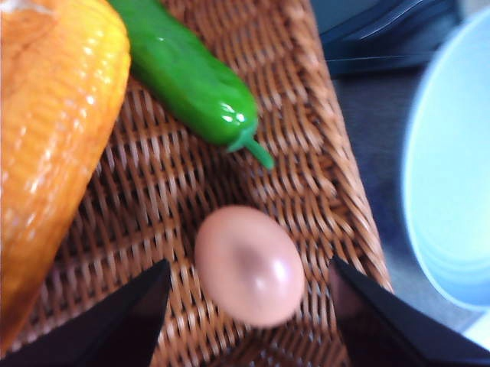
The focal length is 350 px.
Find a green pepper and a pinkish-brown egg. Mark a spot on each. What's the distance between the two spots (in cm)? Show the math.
Green pepper: pixel (192, 76), depth ≈ 14.6 cm
Pinkish-brown egg: pixel (249, 264), depth ≈ 14.4 cm
Difference in the image plane ≈ 8.2 cm
Depth difference = 14.6 − 14.4 = 0.2 cm
Straight-line distance = √(difference in the image plane² + depth difference²) = √(8.2² + 0.2²) = 8.2 cm
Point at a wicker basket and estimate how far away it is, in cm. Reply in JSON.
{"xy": [321, 153], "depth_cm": 16.0}
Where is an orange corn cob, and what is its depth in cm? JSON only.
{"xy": [53, 130], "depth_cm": 10.5}
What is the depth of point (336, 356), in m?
0.168
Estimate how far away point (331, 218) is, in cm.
16.4
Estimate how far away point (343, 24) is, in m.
0.253
